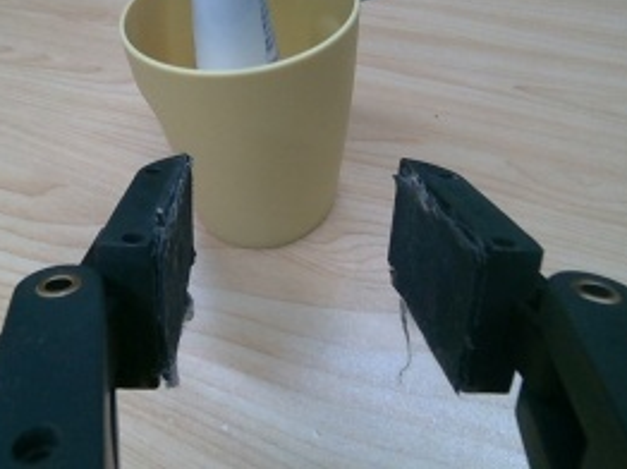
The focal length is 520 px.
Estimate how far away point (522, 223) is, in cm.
22.8
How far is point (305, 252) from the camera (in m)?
0.231
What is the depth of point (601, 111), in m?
0.270
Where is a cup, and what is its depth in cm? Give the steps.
Pixel: (257, 118)
Endpoints: (149, 101), (350, 101)
Size in pixels = 350 - 149 = 201 px
Physical size: about 7.2 cm
Distance = focal length * physical size / size in pixels = 520 * 7.2 / 201 = 18.6 cm
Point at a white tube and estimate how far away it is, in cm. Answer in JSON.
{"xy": [230, 20], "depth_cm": 16.9}
